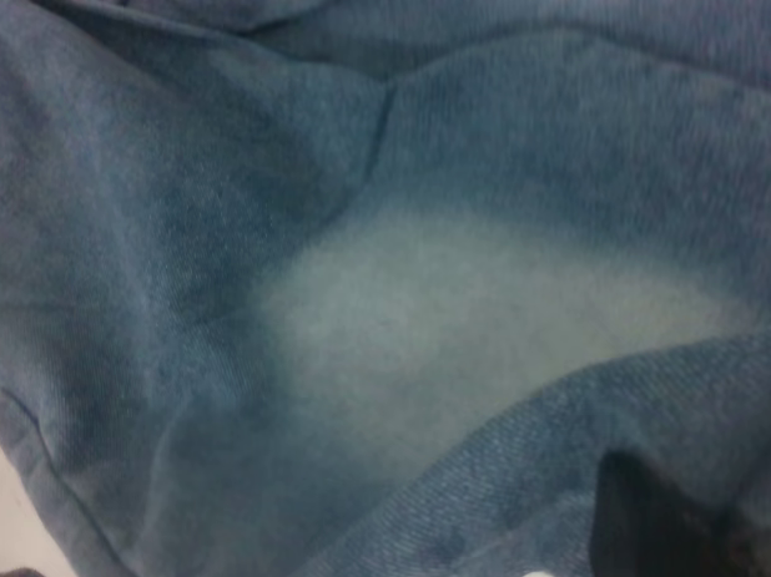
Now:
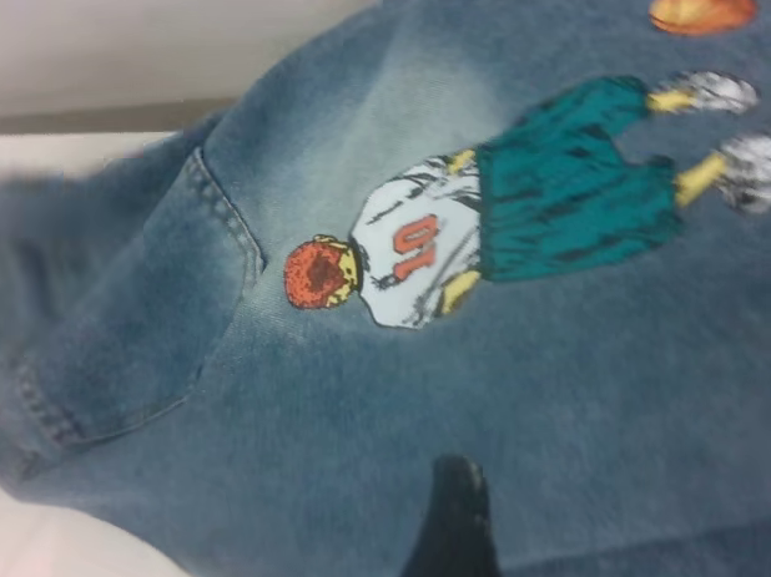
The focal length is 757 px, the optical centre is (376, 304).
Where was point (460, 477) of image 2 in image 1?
on the gripper
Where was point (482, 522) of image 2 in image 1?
on the gripper
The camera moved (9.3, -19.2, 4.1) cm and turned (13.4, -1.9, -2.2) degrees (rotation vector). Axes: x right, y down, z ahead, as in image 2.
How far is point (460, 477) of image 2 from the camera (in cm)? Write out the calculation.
Same point in image 1: it moves with the camera, so can't triangulate
Depth by eye ≈ 11.4 cm
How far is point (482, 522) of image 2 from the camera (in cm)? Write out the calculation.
Same point in image 1: it moves with the camera, so can't triangulate
Depth by eye ≈ 10.1 cm
